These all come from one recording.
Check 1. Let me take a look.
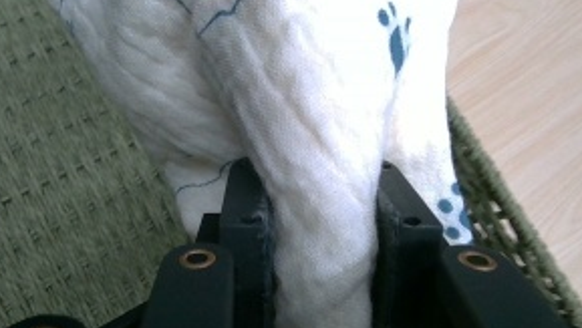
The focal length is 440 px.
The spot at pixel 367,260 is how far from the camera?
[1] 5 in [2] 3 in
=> 2
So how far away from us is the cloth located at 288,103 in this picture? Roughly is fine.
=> 3 in
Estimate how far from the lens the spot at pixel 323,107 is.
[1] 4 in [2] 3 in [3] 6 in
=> 2
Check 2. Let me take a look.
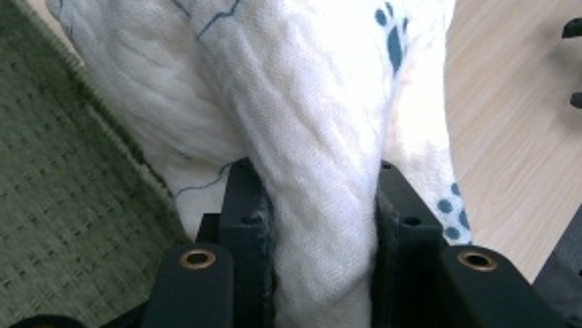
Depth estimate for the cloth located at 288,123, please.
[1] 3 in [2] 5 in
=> 1
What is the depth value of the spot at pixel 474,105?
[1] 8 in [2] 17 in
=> 2
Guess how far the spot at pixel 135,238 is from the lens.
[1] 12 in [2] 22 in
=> 1
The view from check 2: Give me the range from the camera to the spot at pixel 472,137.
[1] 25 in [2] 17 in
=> 2
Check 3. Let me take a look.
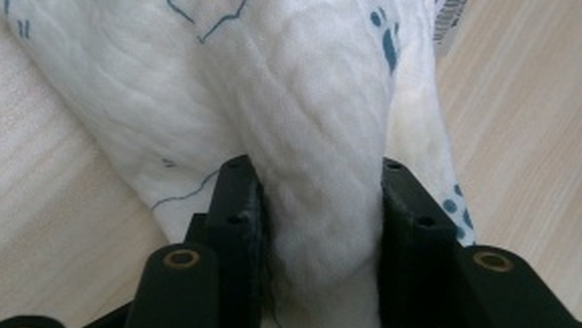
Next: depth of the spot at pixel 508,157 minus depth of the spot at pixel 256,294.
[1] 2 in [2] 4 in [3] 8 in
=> 2
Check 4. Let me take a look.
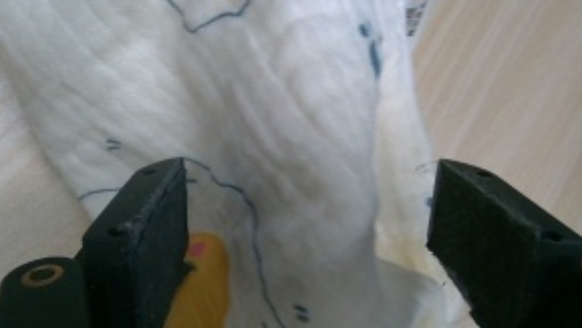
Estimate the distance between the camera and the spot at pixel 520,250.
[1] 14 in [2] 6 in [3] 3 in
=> 3
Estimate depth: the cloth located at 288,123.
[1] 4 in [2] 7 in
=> 1
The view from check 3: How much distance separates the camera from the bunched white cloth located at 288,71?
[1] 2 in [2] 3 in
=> 2
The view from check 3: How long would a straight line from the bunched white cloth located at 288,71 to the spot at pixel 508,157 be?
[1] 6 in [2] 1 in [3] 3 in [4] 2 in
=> 1
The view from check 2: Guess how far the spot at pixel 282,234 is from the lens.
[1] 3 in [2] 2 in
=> 1
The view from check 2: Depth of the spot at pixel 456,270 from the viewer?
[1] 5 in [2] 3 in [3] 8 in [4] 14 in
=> 2
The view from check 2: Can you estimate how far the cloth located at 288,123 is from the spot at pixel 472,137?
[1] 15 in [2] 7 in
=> 1
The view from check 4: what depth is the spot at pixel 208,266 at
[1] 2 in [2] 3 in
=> 2
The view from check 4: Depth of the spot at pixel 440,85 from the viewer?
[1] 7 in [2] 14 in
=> 1
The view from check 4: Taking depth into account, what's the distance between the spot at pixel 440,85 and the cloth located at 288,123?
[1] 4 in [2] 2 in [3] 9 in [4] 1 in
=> 1
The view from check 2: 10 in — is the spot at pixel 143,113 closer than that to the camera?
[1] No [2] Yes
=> 2
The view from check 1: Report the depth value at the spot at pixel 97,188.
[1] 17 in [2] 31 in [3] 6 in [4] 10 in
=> 4
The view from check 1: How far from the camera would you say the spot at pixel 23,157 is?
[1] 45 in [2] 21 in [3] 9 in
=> 3
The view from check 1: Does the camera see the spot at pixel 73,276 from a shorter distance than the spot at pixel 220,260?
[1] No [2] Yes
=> 1
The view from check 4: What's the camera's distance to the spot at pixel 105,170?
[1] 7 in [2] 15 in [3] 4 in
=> 3
